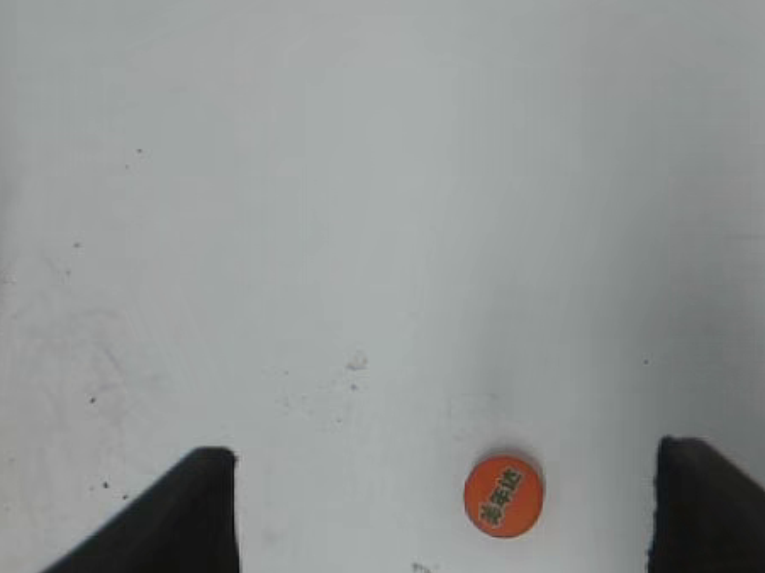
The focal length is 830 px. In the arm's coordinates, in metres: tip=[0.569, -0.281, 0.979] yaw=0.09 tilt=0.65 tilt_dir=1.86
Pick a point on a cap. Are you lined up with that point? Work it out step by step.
Cap: at (501, 492)
Where the gripper would land if lowered vertically: (511, 509)
Gap right in the image ≈ -0.003 m
Gap up in the image ≈ 0.006 m
Image right, in the arm's axes = (cos(yaw), sin(yaw)) = (cos(0.09), sin(0.09)) = (0.996, 0.090)
Image up, in the arm's axes = (-sin(yaw), cos(yaw)) = (-0.090, 0.996)
Move = gap right × image right + gap up × image up = -0.003 × (0.996, 0.090) + 0.006 × (-0.090, 0.996) = (-0.004, 0.006) m
New position = tip + move = (0.569, -0.281) + (-0.004, 0.006) = (0.565, -0.275) m
Length of the move = √((-0.004)² + 0.006²) = 0.007 m
Lined up (within 0.02 m)? 0.007 < 0.02, so yes
